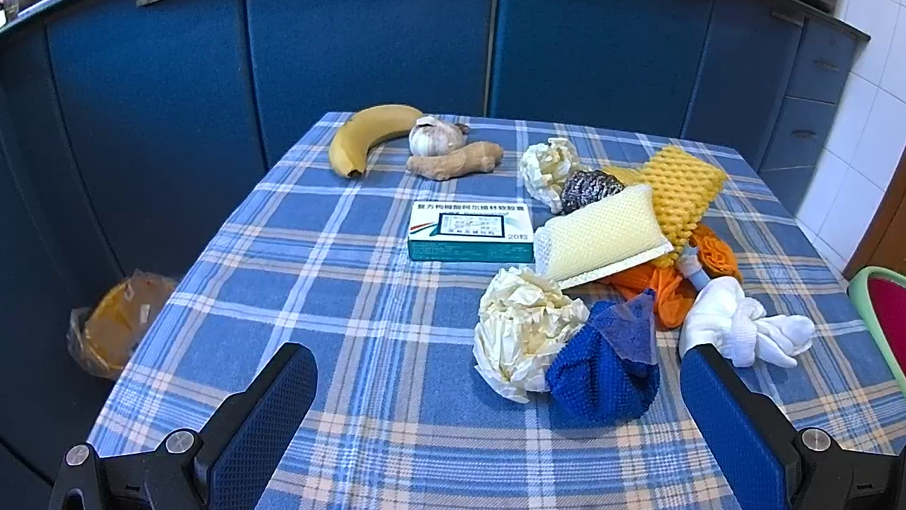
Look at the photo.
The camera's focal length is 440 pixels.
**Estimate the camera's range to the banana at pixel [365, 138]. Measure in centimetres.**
41.8 centimetres

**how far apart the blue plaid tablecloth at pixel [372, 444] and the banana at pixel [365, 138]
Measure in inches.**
12.2 inches

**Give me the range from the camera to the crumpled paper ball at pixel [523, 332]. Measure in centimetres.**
20.9 centimetres

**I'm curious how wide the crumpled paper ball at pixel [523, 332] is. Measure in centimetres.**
4.5 centimetres

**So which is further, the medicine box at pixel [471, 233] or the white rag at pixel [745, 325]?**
The medicine box

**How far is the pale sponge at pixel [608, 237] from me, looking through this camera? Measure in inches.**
10.7 inches

